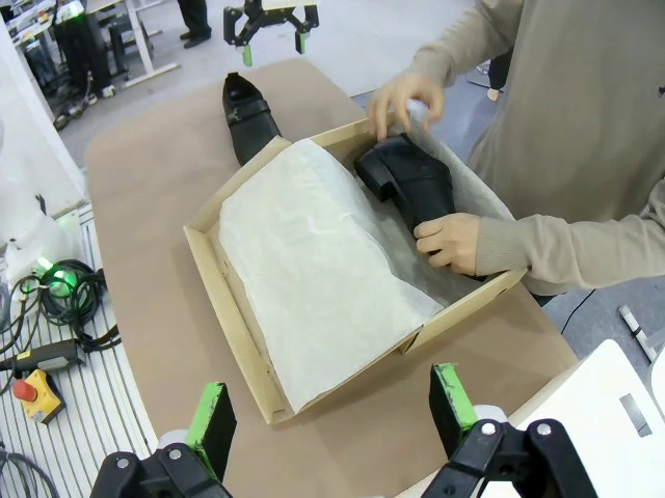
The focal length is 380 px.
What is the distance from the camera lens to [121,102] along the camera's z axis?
229.3 cm

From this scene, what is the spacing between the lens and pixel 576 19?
0.342 meters

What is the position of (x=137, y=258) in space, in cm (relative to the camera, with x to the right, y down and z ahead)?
(-33.1, 0.3, 58.1)

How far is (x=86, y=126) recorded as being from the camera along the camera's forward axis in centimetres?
216.5

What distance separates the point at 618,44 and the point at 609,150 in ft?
0.477

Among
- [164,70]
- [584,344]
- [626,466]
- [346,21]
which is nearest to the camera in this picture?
[626,466]

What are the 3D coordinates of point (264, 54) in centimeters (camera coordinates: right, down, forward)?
(-53.3, -156.8, 260.2)

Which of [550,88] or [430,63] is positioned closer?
[550,88]

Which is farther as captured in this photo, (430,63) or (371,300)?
(430,63)

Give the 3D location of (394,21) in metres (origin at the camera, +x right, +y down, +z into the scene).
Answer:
(0.568, -2.198, 3.014)

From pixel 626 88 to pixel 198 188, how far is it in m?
0.698

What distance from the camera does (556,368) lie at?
0.486 metres

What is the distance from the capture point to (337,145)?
1.943ft

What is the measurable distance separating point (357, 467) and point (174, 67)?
3017 millimetres

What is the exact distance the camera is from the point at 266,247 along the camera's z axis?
53.2 centimetres

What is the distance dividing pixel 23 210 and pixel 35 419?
408 millimetres

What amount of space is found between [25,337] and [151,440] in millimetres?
387

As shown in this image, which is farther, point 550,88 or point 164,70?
point 164,70

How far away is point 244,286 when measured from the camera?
55.8 cm

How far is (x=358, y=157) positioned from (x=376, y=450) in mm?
469

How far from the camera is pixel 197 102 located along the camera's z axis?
805mm

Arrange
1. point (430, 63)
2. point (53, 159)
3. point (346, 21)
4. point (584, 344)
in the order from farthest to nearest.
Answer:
point (346, 21)
point (53, 159)
point (584, 344)
point (430, 63)

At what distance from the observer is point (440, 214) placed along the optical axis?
1.679 feet
